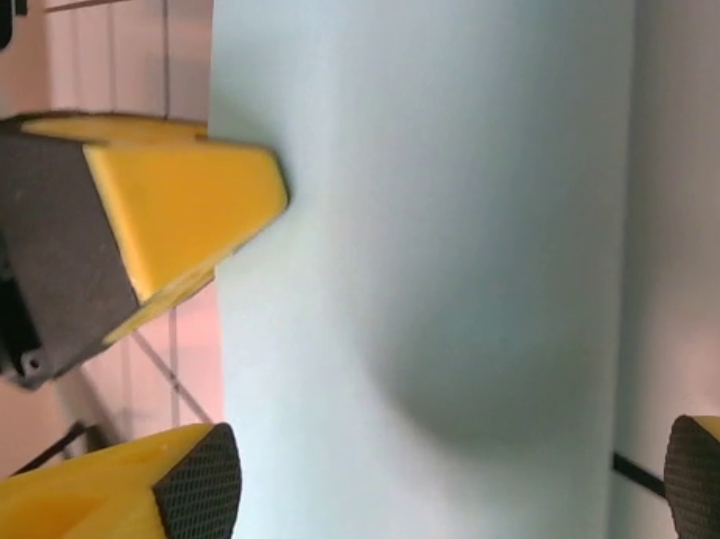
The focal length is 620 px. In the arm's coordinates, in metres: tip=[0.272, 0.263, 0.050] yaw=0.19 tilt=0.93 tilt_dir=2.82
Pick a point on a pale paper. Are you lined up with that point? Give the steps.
Pale paper: at (424, 125)
Where the gripper would land if lowered straight down: (597, 397)
Error right in the image: about -0.028 m
Error up in the image: about 0.053 m
Image right, in the arm's axes = (cos(yaw), sin(yaw)) = (cos(0.19), sin(0.19)) = (0.982, 0.189)
Image up, in the arm's axes = (-sin(yaw), cos(yaw)) = (-0.189, 0.982)
Move = error right * image right + error up * image up = -0.028 * (0.982, 0.189) + 0.053 * (-0.189, 0.982) = (-0.038, 0.047) m
Target = tip + move = (0.272, 0.263) + (-0.038, 0.047) = (0.234, 0.310) m
Length of the move = sqrt((-0.038)^2 + 0.047^2) = 0.060 m
Lined up (within 0.02 m)? 0.060 >= 0.02, so no
